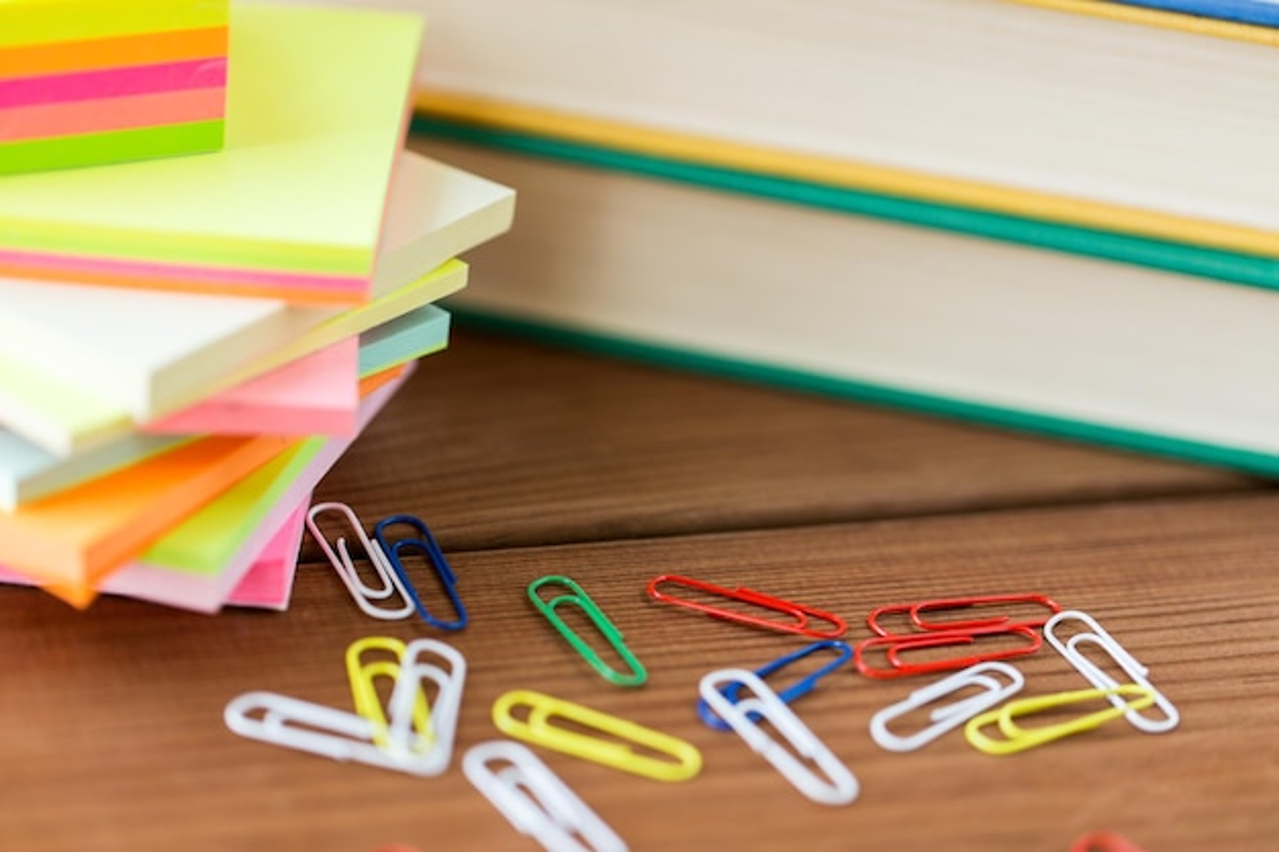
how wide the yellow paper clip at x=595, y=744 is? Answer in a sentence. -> The yellow paper clip at x=595, y=744 is roughly 0.6 centimeters across.
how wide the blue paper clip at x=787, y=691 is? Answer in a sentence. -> The blue paper clip at x=787, y=691 is roughly 0.6 centimeters across.
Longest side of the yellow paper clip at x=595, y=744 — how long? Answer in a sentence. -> The real-world length of the yellow paper clip at x=595, y=744 comes to approximately 2.7 centimeters.
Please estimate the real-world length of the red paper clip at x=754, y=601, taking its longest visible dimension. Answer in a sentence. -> At full length, the red paper clip at x=754, y=601 measures close to 2.8 centimeters.
